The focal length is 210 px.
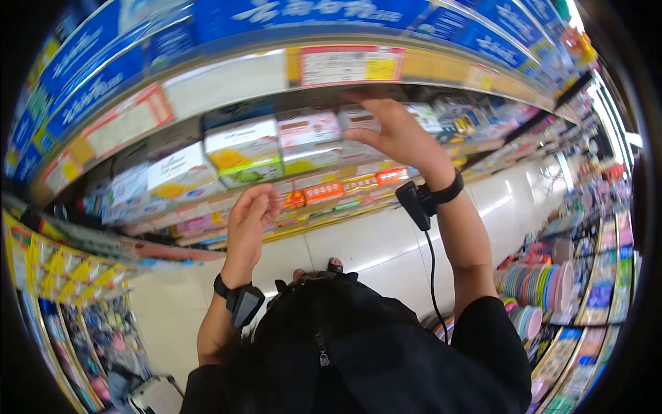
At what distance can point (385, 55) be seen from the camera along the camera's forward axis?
0.480ft

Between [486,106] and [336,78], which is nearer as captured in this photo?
[336,78]

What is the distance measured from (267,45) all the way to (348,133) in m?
0.171

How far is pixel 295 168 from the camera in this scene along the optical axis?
1.185ft

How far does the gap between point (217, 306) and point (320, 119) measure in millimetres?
331

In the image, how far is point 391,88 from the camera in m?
0.388

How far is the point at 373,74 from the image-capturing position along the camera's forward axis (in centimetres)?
16.2

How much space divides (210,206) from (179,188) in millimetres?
99

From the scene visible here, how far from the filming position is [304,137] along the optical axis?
29.6 centimetres

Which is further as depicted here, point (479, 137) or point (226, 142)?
point (479, 137)

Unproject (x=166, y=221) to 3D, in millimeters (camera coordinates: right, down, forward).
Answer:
(-330, 39, 352)

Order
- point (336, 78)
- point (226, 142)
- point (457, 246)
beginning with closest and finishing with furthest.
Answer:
point (336, 78) < point (226, 142) < point (457, 246)

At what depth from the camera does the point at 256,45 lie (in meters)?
0.114

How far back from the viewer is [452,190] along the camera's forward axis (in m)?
0.248

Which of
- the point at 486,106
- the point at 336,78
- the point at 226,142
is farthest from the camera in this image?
the point at 486,106

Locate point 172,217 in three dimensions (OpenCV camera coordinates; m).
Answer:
(-0.307, 0.028, 0.349)

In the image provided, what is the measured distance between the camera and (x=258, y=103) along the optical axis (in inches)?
10.71

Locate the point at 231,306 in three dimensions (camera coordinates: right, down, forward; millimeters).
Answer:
(-138, 153, 265)

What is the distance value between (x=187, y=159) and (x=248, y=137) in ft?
0.301

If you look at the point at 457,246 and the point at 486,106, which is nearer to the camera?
the point at 457,246

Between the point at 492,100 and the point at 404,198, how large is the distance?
1.198 ft

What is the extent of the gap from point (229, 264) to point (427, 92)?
46.0cm

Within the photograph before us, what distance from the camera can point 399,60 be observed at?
152 mm
